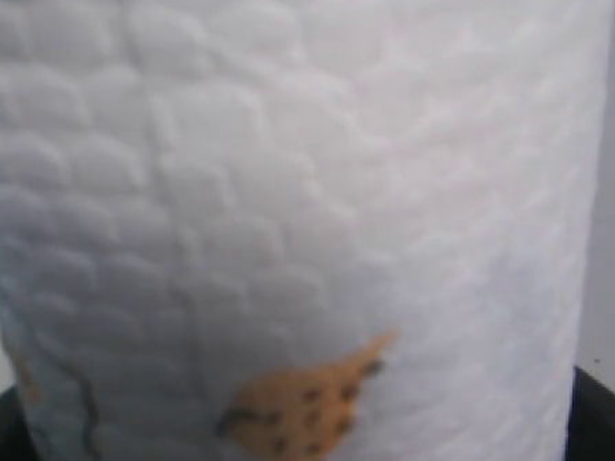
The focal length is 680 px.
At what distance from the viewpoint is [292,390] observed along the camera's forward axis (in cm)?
6.3

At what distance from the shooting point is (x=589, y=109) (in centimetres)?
6.6

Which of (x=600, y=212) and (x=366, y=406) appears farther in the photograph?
(x=600, y=212)

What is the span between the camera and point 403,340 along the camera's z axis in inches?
2.46

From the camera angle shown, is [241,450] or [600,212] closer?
[241,450]

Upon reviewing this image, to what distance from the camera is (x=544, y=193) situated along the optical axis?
0.065 m

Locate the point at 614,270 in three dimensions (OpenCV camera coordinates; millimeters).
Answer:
(279, 36, 617)

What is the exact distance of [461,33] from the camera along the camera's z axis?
5.2 centimetres

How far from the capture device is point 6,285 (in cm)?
6.6

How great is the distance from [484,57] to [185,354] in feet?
0.119

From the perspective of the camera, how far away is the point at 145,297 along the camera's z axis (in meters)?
0.059

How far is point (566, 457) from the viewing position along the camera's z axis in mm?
101

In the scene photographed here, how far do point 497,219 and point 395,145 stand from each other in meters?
0.014

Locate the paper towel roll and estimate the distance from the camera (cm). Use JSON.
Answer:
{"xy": [278, 219], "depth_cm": 5.5}

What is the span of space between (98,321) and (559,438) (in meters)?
0.062

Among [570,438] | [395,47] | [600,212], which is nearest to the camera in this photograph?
[395,47]

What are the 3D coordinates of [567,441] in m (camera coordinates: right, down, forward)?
(0.038, 0.031, 0.100)

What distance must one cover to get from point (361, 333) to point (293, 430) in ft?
0.039
